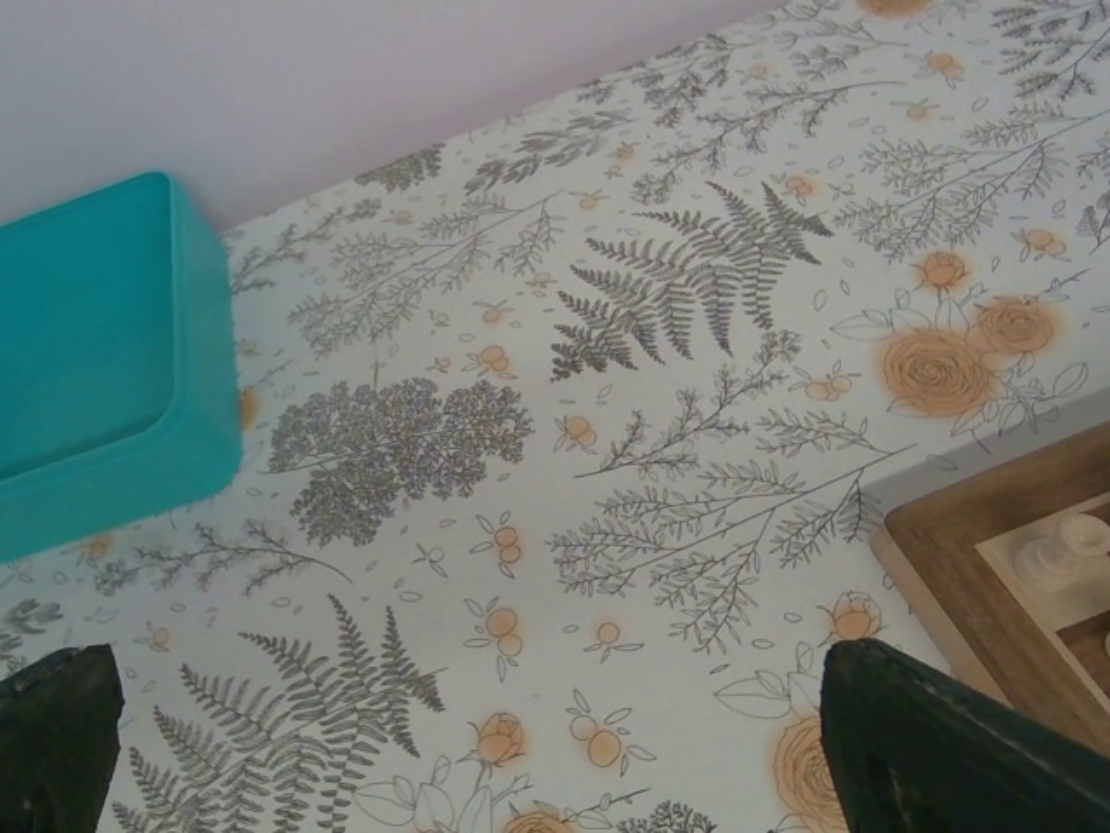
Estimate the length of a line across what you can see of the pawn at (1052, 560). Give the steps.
Actual span ≈ 3.2 cm
Edge pixels: (1023, 582), (1104, 522)
Span in the image = √((1104 - 1023)² + (582 - 522)²) = 101 px
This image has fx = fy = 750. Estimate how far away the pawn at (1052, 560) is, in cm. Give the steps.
Distance = focal length · actual span / span in the image = 750 · 3.2 / 101 = 23.8 cm
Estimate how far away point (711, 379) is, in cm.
33.9
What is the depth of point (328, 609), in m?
0.324
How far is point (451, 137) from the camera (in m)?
0.463
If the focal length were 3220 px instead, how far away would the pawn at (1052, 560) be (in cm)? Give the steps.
Distance = focal length · actual span / span in the image = 3220 · 3.2 / 101 = 102.0 cm
